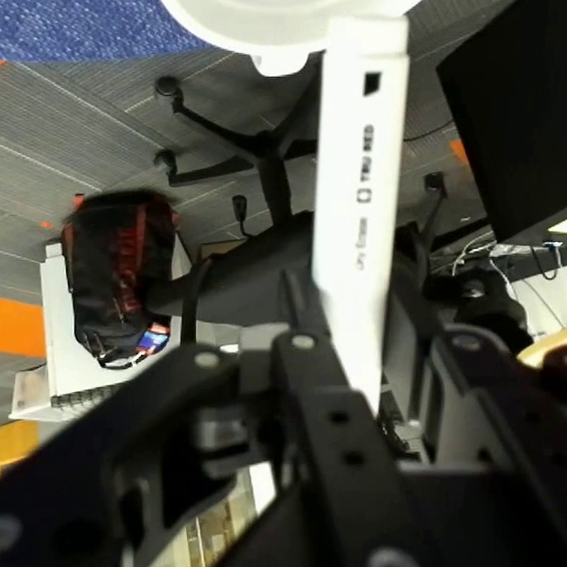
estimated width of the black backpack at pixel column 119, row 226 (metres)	0.33
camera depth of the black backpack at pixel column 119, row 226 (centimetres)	217
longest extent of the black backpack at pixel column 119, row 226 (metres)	0.57
